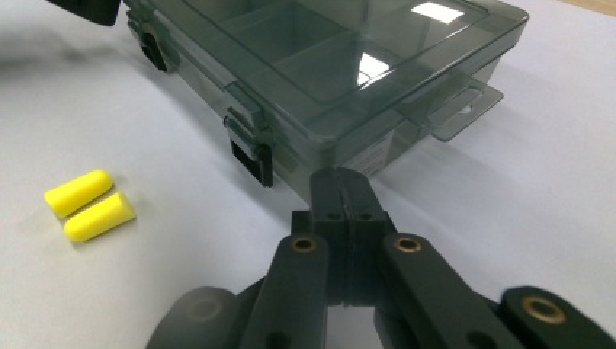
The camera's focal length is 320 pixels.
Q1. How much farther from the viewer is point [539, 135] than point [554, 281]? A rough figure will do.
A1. 2 inches

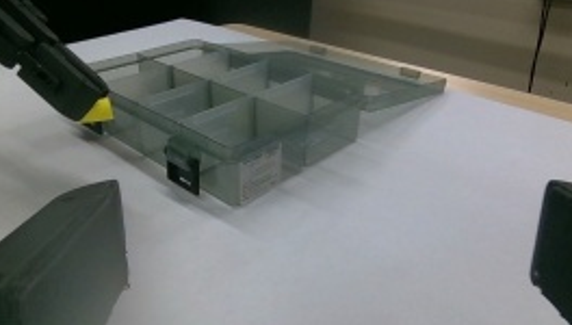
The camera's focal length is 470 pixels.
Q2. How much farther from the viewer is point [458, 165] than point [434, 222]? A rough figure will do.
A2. 2 inches

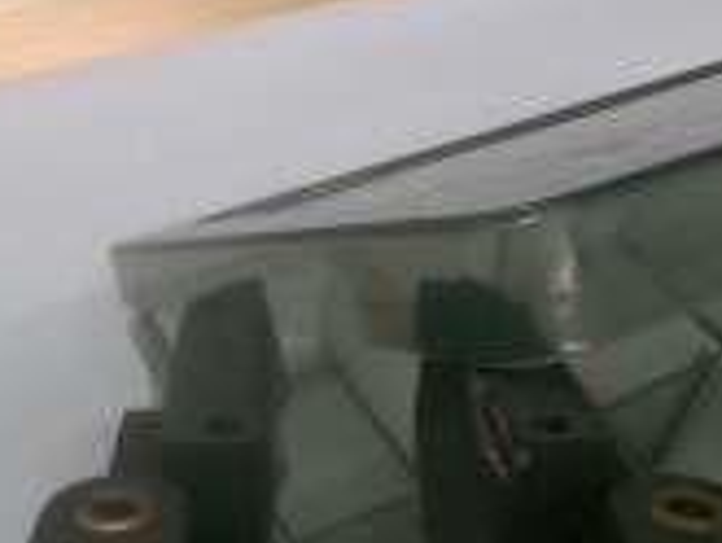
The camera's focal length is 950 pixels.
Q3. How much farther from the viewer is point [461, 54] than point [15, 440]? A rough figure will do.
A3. 6 inches

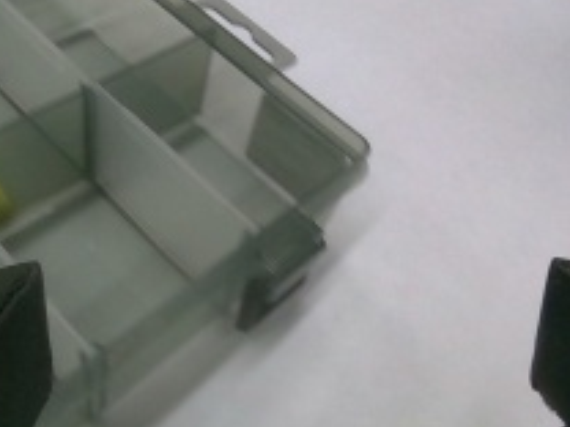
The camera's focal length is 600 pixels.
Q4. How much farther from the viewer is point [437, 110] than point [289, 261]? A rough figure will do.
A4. 4 inches

